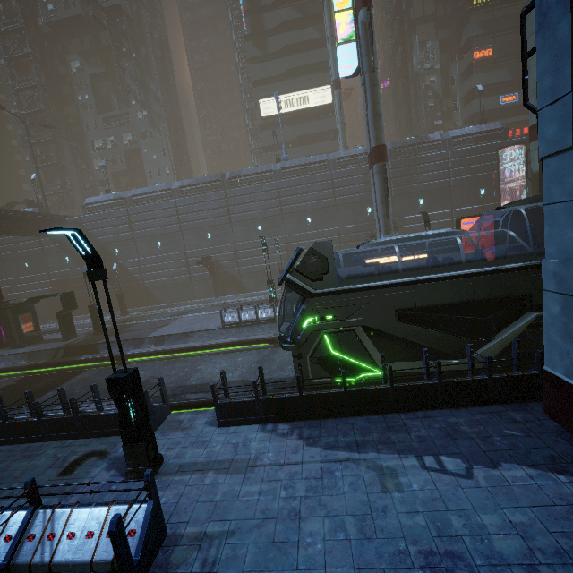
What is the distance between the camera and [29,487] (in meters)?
5.11

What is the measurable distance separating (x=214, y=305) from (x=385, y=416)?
23.3 m

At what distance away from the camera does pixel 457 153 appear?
29.6 m

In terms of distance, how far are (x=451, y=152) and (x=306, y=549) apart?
35.1 meters

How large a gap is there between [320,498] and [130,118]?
57.1 meters

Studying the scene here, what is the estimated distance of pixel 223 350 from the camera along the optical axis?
17344 mm

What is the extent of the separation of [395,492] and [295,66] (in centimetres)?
4926

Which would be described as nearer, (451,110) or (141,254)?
(141,254)

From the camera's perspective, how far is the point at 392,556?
4238mm

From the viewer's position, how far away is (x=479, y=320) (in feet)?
27.6

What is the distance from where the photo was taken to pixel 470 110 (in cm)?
3791

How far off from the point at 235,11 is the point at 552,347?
6619 cm

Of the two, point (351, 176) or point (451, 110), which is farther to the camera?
point (451, 110)

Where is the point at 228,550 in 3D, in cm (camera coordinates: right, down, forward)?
(-94, 431, 468)

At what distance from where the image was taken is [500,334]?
331 inches

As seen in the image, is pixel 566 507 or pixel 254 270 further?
pixel 254 270

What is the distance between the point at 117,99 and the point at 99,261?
5647 cm

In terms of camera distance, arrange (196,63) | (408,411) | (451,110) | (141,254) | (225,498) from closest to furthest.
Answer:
(225,498) → (408,411) → (141,254) → (451,110) → (196,63)

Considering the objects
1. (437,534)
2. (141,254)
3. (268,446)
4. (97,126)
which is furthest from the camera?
(97,126)

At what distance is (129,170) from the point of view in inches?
1889

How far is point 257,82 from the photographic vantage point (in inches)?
1644

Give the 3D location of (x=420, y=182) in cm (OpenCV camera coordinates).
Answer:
(1416, -1104, 3031)

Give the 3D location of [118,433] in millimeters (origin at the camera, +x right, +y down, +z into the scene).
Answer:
(-4930, 4325, 8414)
